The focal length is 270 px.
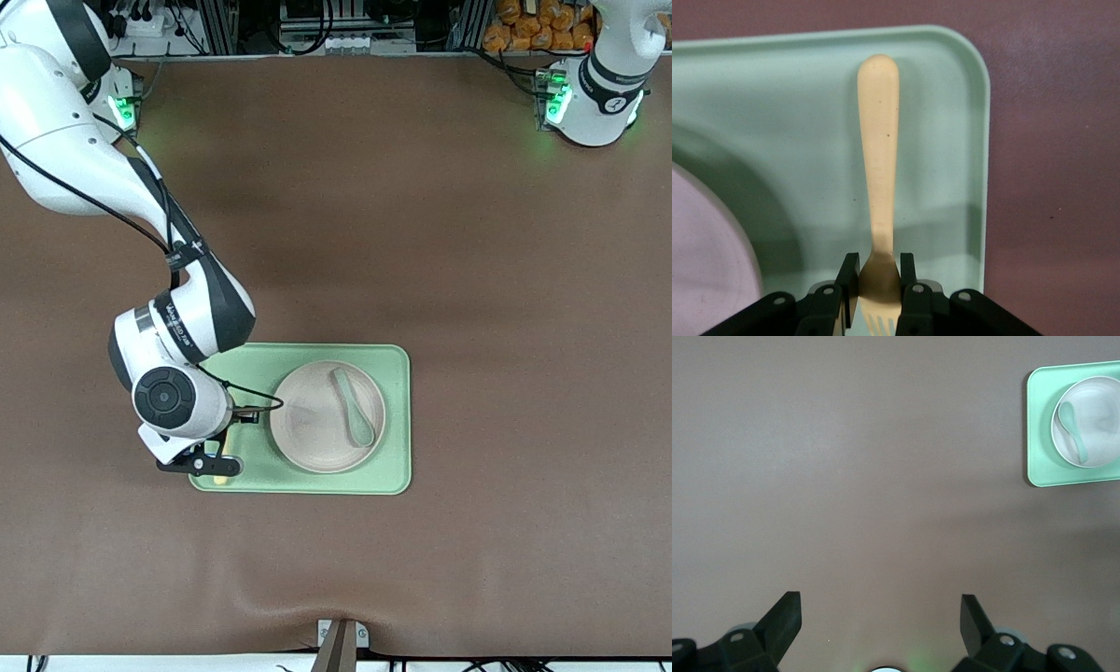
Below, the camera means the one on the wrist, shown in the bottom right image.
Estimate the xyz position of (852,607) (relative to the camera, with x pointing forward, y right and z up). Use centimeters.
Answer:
(68.2, -11.6, -25.5)

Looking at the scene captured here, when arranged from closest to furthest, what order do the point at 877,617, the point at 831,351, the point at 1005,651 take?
the point at 1005,651, the point at 831,351, the point at 877,617

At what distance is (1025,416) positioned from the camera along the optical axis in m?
0.619

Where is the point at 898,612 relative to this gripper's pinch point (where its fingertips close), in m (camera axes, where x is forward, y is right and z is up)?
(0.525, 0.011, -0.207)

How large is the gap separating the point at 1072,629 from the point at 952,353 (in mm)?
758

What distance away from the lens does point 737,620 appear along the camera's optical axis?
26.66 inches

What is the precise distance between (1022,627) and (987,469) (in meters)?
0.428

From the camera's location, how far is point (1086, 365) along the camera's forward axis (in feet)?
1.970

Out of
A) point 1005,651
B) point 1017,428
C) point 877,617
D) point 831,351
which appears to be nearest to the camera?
point 1005,651

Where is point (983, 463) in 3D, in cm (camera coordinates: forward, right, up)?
(63.4, 19.9, 10.1)

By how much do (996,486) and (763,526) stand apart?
561 millimetres

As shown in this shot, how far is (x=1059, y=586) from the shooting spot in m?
0.694

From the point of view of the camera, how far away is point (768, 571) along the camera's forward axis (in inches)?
25.89

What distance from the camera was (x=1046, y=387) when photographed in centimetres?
60.7

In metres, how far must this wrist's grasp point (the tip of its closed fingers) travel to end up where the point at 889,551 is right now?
0.499

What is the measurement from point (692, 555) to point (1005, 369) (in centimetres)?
84.5

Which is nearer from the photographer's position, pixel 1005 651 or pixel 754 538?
pixel 1005 651

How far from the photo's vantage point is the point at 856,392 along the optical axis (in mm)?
596

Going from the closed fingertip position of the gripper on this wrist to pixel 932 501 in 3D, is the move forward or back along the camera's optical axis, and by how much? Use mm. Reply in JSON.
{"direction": "forward", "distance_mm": 480}

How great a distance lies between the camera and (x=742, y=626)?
0.679 meters

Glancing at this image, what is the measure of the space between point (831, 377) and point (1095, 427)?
1.994 feet

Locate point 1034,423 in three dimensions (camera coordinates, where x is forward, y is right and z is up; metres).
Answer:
(0.619, 0.314, 0.193)

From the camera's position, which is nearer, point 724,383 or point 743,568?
point 724,383

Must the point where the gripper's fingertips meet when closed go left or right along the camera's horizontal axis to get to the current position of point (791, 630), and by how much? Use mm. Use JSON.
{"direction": "left", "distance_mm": 45}

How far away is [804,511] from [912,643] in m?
0.438

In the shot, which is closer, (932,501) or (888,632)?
(932,501)

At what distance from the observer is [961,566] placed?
67.4 centimetres
